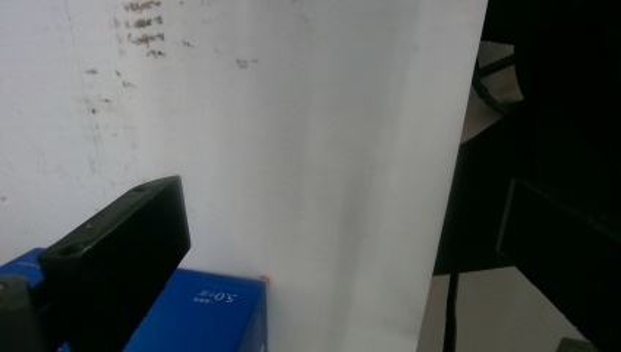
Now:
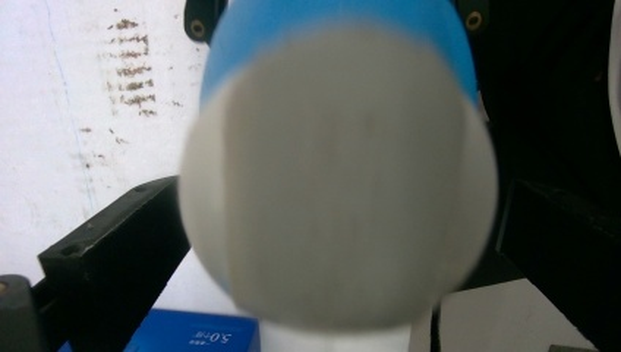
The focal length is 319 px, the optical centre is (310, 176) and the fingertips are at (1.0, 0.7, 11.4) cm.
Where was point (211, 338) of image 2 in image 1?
[216, 297]
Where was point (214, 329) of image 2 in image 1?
[219, 288]
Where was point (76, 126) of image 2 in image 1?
[82, 67]
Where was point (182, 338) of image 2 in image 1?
[186, 295]
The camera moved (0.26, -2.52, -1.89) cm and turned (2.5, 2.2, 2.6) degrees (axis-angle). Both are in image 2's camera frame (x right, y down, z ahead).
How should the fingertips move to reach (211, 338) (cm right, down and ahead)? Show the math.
Same point in image 1: (216, 297)
Lens distortion: small
Without the rotation = (216, 297) rotated by (-2.5, -2.2, -2.6) degrees = (207, 319)
Shift in y = 319 - 338 = -19 px
Pixels from centre = 319 - 176 = 143 px
Depth = (focal length · move down - pixels from centre · move ahead) / shift = (319 · (-2.52) - 143 · (-1.89)) / (-19) = (-803.88 - (-270.27)) / (-19) = -533.61 / (-19) = 28.1 cm
Right of the camera = (x - centre x) · depth / focal length = (211 - 310) · 28.1 / 319 = -8.7 cm
Down from the camera = (y - centre y) · depth / focal length = (338 - 176) · 28.1 / 319 = 14.3 cm
From the fingertips = (right, down, depth) - fingertips = (-8.7, 14.3, 28.1) - (1.0, 0.7, 11.4) = (-9.7, 13.6, 16.7) cm
Is that point where the fingertips would close? no
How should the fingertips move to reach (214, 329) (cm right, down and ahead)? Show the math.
Same point in image 1: (219, 288)
Lens distortion: small
Without the rotation = (219, 288) rotated by (-2.5, -2.2, -2.6) degrees = (210, 310)
Shift in y = 310 - 329 = -19 px
Pixels from centre = 310 - 176 = 134 px
Depth = (focal length · move down - pixels from centre · move ahead) / shift = (319 · (-2.52) - 134 · (-1.89)) / (-19) = (-803.88 - (-253.26)) / (-19) = -550.62 / (-19) = 29.0 cm
Right of the camera = (x - centre x) · depth / focal length = (214 - 310) · 29.0 / 319 = -8.7 cm
Down from the camera = (y - centre y) · depth / focal length = (329 - 176) · 29.0 / 319 = 13.9 cm
From the fingertips = (right, down, depth) - fingertips = (-8.7, 13.9, 29.0) - (1.0, 0.7, 11.4) = (-9.7, 13.2, 17.6) cm
Is that point where the fingertips would close? no
